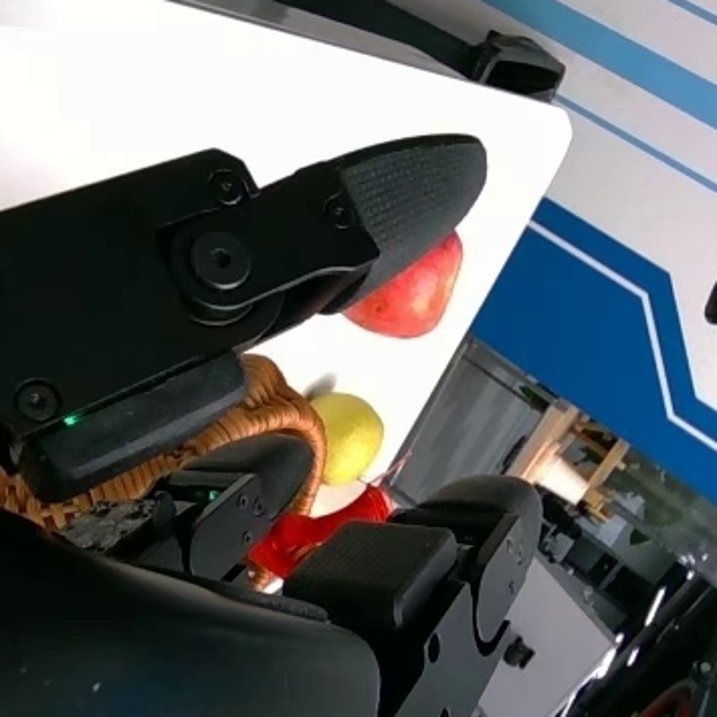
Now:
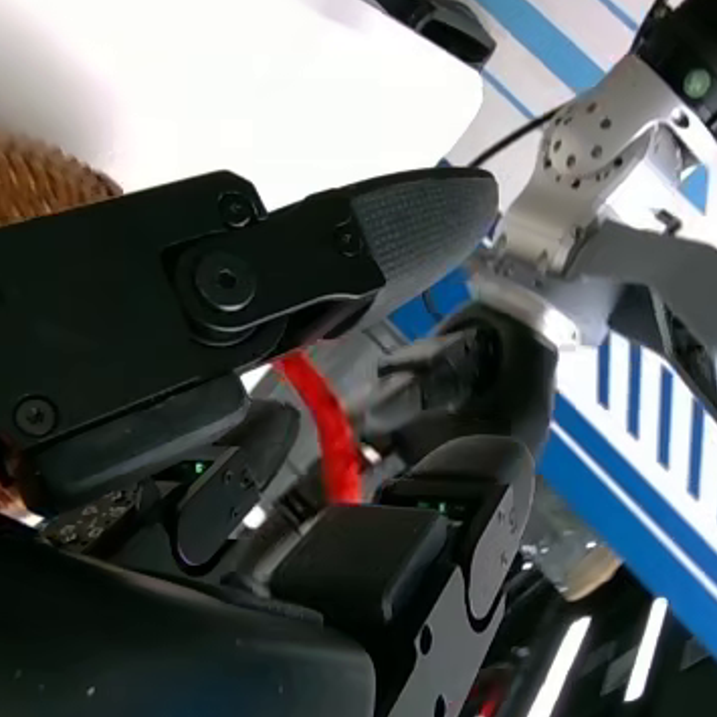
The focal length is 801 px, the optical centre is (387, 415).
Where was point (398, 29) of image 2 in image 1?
[482, 90]
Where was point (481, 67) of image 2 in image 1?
[556, 95]
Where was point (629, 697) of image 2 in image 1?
out of view
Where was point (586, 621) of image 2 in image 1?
out of view
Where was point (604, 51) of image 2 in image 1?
[680, 47]
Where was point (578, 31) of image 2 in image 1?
[648, 34]
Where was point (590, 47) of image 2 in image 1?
[664, 47]
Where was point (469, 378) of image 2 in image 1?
moved
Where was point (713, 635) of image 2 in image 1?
out of view
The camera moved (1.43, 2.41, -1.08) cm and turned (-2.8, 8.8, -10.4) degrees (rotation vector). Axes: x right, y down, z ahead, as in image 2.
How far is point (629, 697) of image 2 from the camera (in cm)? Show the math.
Same point in image 1: out of view, so can't triangulate
Estimated depth ≈ 432.7 cm
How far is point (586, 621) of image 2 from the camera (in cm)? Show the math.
Same point in image 1: out of view, so can't triangulate
Estimated depth ≈ 531.7 cm
